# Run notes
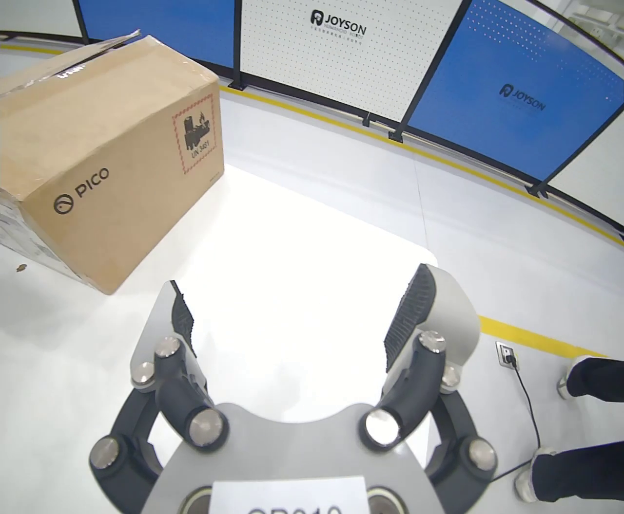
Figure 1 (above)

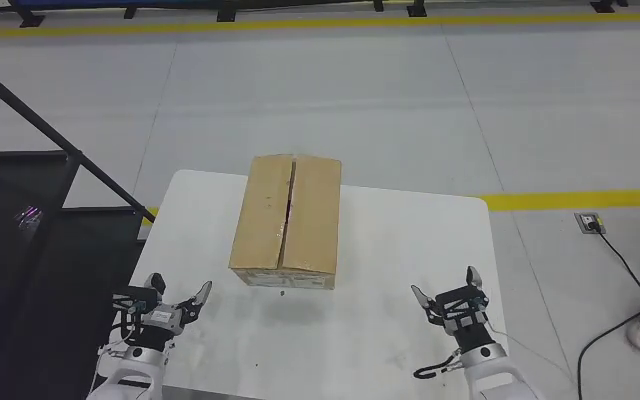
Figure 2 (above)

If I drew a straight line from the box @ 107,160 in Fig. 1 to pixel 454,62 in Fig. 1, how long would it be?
2.37 m
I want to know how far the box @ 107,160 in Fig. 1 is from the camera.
0.22 m
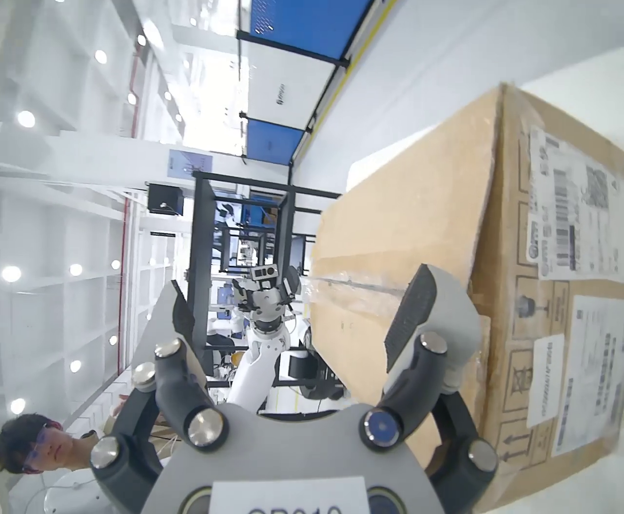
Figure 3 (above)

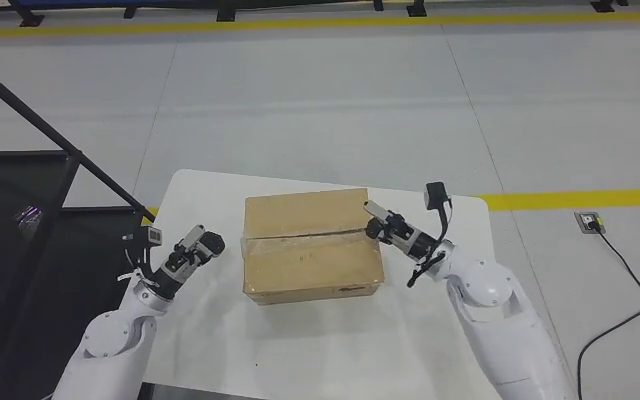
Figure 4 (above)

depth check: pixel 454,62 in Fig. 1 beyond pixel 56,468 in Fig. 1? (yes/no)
yes
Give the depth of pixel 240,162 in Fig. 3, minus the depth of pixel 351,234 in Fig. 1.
3.85 m
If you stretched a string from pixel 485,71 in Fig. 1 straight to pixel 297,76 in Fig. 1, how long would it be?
1.48 m
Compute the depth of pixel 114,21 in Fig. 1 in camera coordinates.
1.75 m
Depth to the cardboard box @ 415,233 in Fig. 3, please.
0.16 m
